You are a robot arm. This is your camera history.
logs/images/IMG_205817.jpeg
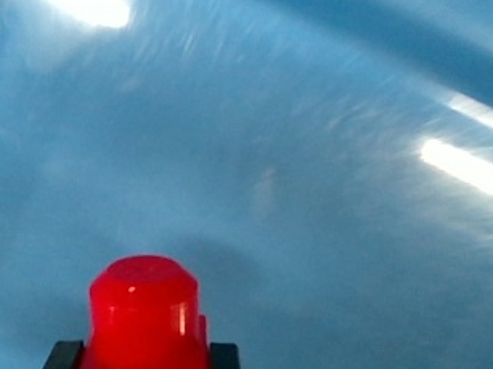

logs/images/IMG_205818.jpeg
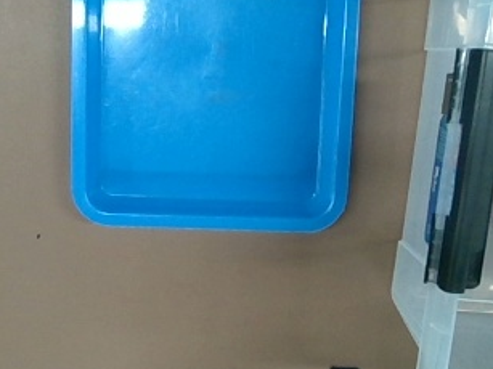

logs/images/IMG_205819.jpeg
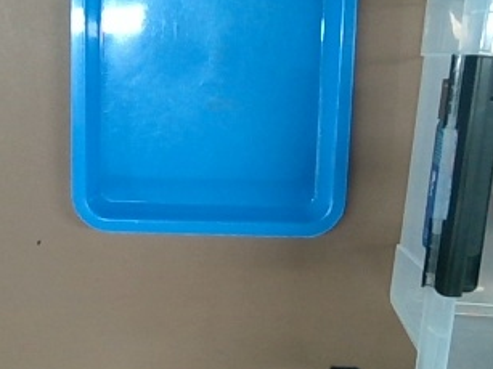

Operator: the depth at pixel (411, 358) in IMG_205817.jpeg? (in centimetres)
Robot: 21.4 centimeters
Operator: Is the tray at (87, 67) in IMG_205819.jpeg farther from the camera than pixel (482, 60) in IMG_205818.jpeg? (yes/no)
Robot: yes
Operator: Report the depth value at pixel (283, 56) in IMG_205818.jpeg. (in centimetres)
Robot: 60.4 centimeters
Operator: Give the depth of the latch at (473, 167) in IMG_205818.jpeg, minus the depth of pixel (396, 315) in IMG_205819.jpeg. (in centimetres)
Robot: -20.6 centimeters
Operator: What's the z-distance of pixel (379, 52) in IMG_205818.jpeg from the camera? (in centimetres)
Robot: 61.2 centimeters
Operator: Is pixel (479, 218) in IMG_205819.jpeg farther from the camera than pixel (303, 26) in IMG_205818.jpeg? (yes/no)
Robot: no
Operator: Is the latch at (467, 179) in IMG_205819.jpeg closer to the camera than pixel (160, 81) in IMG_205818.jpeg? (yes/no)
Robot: yes
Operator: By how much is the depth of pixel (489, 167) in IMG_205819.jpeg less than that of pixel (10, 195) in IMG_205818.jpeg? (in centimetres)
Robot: 13.9 centimeters
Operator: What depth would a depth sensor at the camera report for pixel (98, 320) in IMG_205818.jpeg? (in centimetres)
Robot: 63.6 centimeters
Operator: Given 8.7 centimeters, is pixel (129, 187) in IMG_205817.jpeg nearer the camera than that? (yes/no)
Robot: no
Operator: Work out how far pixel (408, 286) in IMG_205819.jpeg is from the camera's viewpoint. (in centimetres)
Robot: 60.4 centimeters
